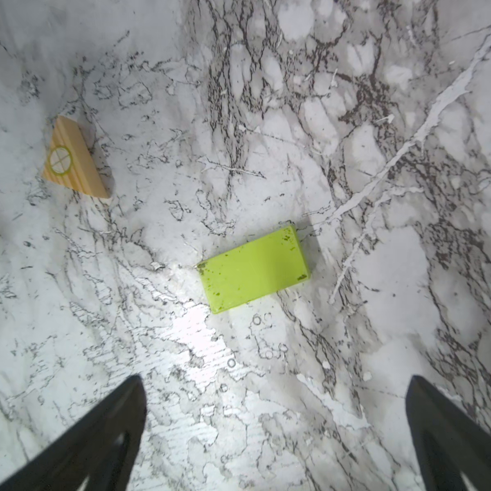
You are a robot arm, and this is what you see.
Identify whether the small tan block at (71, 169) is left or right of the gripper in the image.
left
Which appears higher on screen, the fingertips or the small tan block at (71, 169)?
the small tan block at (71, 169)
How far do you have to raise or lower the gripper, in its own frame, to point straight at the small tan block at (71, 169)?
up 4.4 centimeters
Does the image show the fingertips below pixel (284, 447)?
no
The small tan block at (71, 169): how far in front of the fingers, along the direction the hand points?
11.3 centimeters
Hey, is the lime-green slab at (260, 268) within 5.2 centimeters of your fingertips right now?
no
